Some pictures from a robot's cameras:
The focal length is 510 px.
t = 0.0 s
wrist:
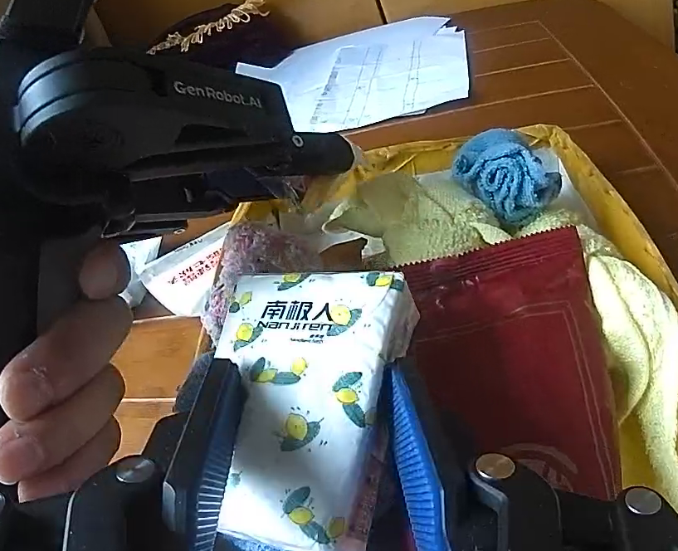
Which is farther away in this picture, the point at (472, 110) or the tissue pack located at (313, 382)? The point at (472, 110), I'd say.
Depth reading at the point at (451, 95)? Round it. The point at (451, 95) sits about 41 cm away.
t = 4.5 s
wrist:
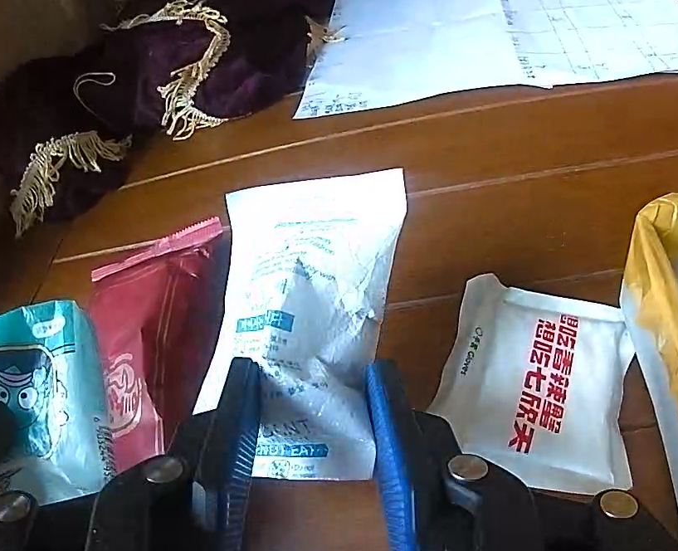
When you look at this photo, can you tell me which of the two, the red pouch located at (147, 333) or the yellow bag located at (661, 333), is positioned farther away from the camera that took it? Farther: the red pouch
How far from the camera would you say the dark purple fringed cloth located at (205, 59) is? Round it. Somewhere near 32 cm.
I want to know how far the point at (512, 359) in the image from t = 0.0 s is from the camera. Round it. I'd estimate 15 cm.
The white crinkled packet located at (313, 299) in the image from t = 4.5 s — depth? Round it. Roughly 12 cm.
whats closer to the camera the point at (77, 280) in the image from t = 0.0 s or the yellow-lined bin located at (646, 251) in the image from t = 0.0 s The point at (77, 280) in the image from t = 0.0 s, it seems.
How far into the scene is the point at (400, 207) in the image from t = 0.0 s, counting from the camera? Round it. I'd estimate 20 cm.
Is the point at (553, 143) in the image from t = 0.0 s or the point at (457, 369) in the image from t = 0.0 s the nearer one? the point at (457, 369) in the image from t = 0.0 s
